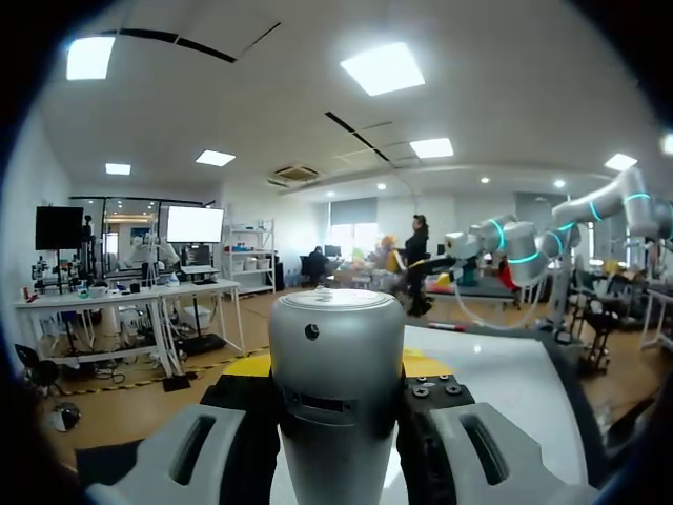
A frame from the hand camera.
Query: How far into the scene is pixel 403,82, counting from the camera? Tell me briefly.
Result: Roughly 4.9 feet.
Query: How far into the scene is pixel 401,109, counting from the camera? Tell me briefly.
Result: Roughly 6.7 feet.
Query: How far into the scene is pixel 350,234, counting from the camera? Tell me briefly.
Result: Roughly 18.3 feet.
Query: How far into the scene is pixel 181,374, counting from the camera? Tell me briefly.
Result: Roughly 4.4 feet.
Query: How far into the scene is pixel 509,360, counting from the camera? Tell me briefly.
Result: Roughly 1.5 feet.
Query: Calculate the distance from pixel 509,360 to pixel 181,374. Answer in a sentence.
Result: The distance is about 7.0 feet.
